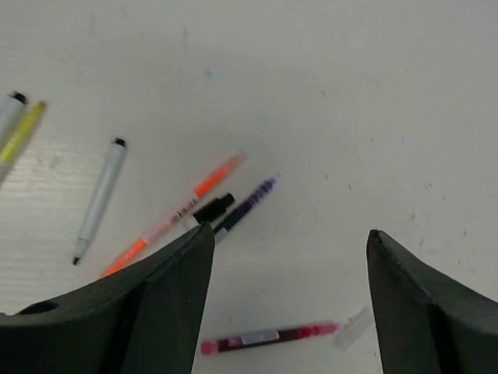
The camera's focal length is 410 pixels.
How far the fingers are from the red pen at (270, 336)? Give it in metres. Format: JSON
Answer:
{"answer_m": 0.197}
